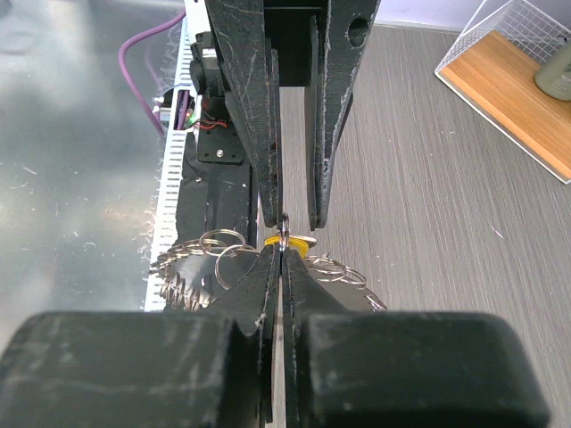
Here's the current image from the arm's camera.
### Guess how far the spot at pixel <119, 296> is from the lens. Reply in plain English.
The camera is separated from the spot at pixel <119, 296> by 17.2 inches.

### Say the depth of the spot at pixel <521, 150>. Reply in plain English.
Seen from the camera, the spot at pixel <521, 150> lies at a depth of 23.8 inches.

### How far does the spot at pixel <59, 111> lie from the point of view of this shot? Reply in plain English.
The spot at pixel <59, 111> is at a depth of 20.7 inches.

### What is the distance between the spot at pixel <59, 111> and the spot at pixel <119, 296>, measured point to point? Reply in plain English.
Between the spot at pixel <59, 111> and the spot at pixel <119, 296>, the distance is 12.0 inches.

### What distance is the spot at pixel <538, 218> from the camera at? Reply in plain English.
The range from the camera to the spot at pixel <538, 218> is 21.8 inches.

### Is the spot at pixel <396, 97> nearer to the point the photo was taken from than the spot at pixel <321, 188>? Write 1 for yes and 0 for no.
0

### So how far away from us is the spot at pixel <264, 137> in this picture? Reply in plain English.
The distance between the lens and the spot at pixel <264, 137> is 5.5 inches.

